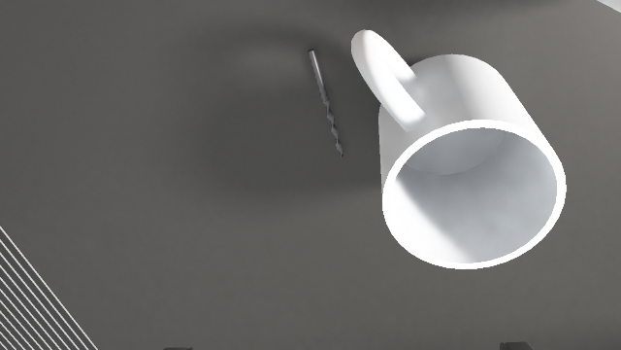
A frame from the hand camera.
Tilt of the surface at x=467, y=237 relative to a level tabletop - 90°
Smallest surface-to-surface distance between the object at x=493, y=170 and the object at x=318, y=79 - 2 centimeters
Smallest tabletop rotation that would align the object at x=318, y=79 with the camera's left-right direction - 74°
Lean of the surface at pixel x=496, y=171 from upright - 0°
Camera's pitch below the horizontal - 59°
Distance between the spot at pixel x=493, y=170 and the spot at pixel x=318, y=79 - 10 centimeters
